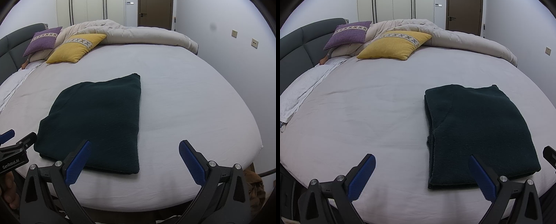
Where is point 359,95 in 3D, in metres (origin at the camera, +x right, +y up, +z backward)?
(-0.205, 0.062, -0.350)

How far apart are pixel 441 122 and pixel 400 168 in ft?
0.37

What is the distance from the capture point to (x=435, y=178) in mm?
135

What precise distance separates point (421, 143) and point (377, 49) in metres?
0.68

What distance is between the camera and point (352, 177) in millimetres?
66

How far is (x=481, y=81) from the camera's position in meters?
0.39

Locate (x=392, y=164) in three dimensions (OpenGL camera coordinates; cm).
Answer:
(-4.5, -9.1, -18.0)

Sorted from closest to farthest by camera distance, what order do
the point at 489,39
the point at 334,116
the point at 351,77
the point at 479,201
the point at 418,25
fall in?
the point at 479,201 < the point at 334,116 < the point at 351,77 < the point at 418,25 < the point at 489,39

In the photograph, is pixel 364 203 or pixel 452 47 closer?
pixel 364 203

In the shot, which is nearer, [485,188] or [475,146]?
[485,188]

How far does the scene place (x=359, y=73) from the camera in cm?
50.0

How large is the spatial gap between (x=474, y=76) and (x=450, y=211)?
1.545 feet

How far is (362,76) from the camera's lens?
46.4 centimetres

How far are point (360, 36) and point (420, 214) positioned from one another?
1.15 metres

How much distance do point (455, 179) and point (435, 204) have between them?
5.2cm

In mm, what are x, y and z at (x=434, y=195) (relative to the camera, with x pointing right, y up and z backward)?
(25, -127, -137)

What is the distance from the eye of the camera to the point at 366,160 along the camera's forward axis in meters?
0.10

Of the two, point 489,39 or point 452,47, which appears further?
point 489,39

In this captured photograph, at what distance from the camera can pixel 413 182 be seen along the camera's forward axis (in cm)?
15.4

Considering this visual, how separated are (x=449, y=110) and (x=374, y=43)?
0.73 metres

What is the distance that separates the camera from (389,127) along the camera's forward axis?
24.3 cm

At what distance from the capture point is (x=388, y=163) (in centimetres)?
18.1

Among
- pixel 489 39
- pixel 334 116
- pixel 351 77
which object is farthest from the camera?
pixel 489 39
